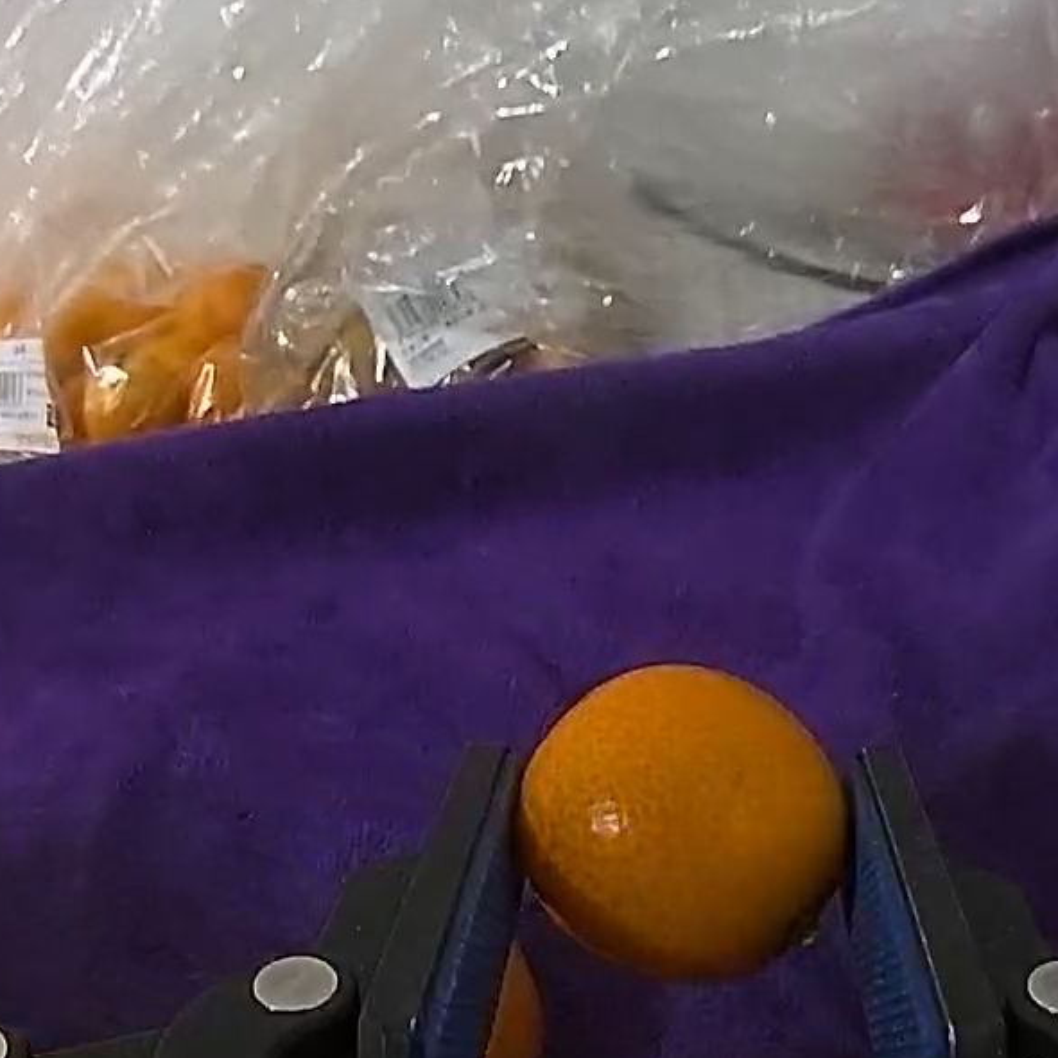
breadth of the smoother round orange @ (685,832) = 3 cm
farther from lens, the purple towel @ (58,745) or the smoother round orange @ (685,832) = the purple towel
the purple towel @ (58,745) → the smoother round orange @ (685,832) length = 19 cm
